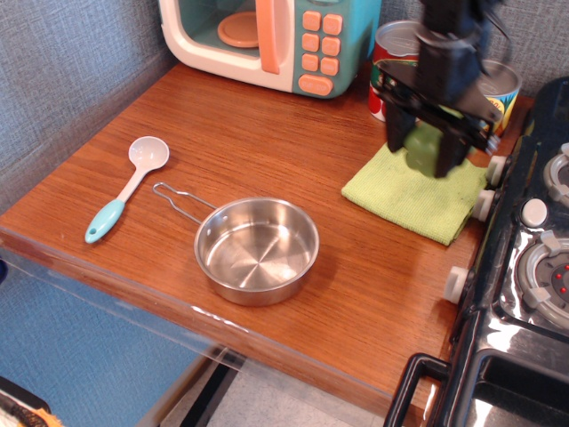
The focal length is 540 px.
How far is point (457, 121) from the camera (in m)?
0.38
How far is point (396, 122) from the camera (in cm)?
41.5
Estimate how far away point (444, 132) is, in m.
0.38
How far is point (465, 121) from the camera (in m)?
0.37
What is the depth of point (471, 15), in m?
0.34
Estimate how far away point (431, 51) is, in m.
0.36
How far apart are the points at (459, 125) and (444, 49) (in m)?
0.06
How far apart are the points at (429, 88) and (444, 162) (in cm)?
5.8
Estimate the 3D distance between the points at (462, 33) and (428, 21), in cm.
2.2
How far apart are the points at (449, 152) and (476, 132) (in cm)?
2.4
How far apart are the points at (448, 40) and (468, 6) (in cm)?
2.2
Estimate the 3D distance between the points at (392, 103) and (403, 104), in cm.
0.9
